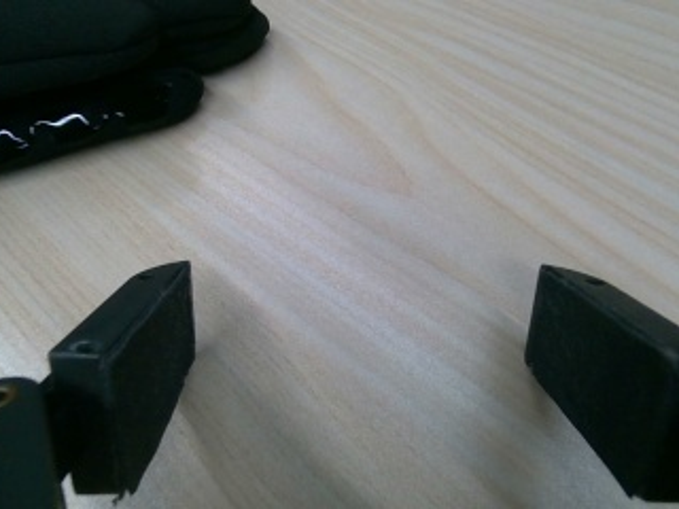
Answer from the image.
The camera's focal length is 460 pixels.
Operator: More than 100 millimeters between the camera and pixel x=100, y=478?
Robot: No.
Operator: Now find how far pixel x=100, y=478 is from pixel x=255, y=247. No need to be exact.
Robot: About 66 millimeters.
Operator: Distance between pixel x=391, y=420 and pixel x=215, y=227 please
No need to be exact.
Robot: About 64 millimeters.
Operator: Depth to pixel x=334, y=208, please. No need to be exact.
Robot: About 123 millimeters.
